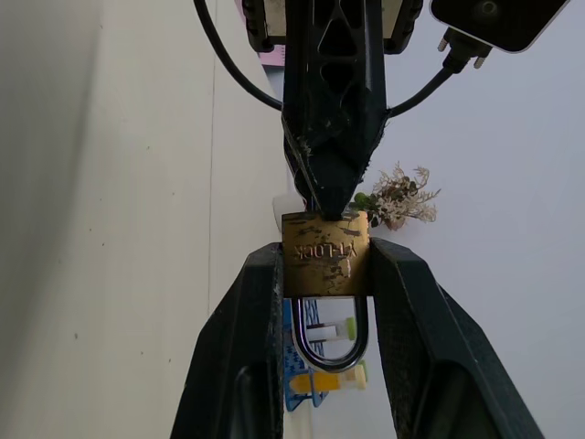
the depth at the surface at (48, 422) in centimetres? Roughly 16.8 centimetres
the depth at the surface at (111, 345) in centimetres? Roughly 21.7 centimetres
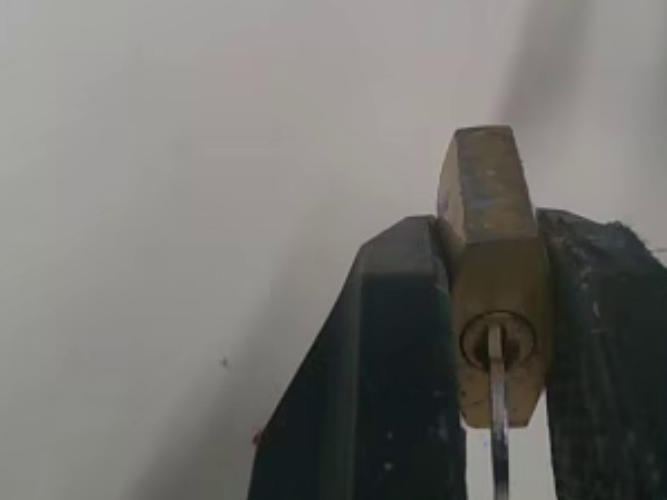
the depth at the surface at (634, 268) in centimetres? Roughly 7.9 centimetres
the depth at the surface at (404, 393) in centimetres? Roughly 6.8 centimetres
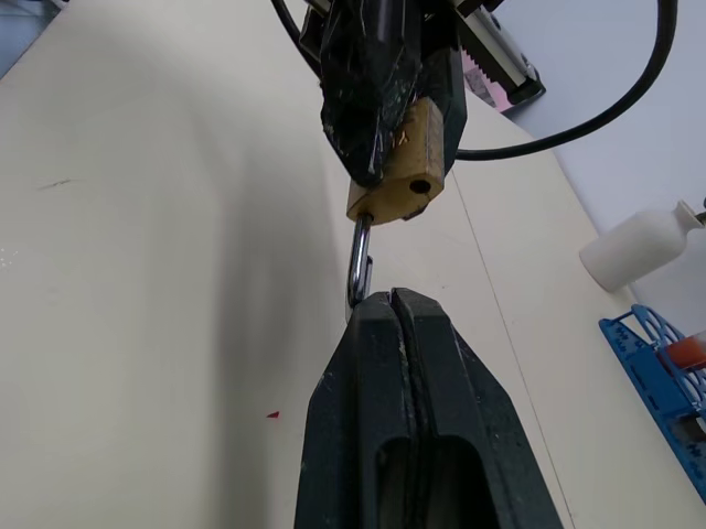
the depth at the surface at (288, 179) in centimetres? Roughly 32.3 centimetres
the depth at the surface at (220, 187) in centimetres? Roughly 27.5 centimetres
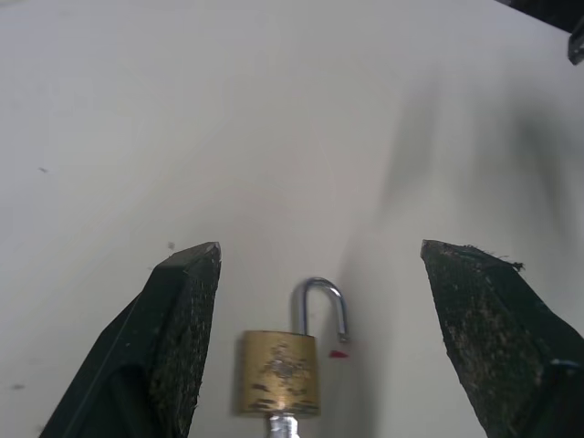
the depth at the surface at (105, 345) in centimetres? Roughly 6.1 centimetres
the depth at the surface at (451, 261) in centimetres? Roughly 8.6 centimetres
